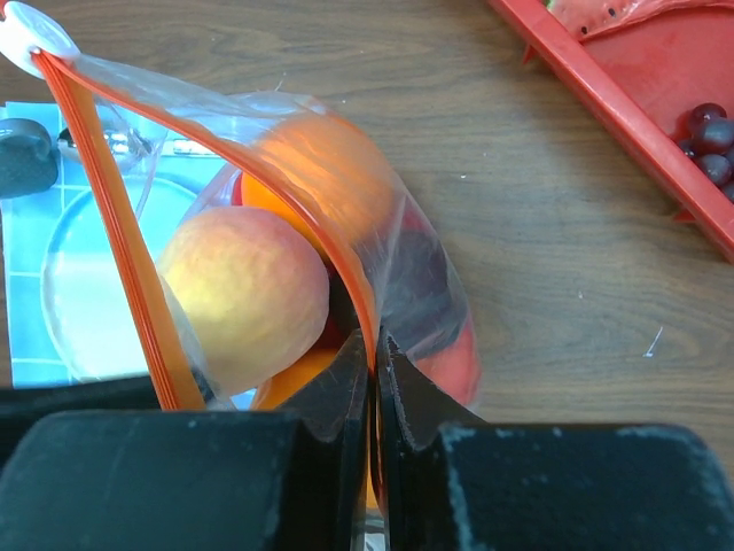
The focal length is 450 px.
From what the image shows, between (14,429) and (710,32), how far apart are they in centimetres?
39.9

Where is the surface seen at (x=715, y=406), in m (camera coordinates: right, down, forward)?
(0.240, 0.088, 0.316)

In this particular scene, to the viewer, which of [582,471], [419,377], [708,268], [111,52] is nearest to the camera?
[582,471]

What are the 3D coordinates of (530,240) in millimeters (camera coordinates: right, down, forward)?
(111, -30, 325)

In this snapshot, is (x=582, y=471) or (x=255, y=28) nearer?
(x=582, y=471)

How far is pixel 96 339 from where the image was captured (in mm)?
400

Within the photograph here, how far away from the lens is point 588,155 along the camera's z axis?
0.310 metres

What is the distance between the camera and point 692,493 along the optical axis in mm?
31

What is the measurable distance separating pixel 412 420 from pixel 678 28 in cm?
33.7

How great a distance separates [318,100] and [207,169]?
0.107 meters

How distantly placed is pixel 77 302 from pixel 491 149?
0.375 metres

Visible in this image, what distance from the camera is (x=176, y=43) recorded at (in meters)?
0.358

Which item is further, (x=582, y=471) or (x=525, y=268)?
(x=525, y=268)

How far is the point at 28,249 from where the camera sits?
1.339ft

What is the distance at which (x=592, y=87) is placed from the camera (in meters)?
0.235

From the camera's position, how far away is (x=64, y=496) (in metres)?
0.030

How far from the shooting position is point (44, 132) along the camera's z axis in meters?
0.344

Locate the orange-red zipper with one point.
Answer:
(116,246)
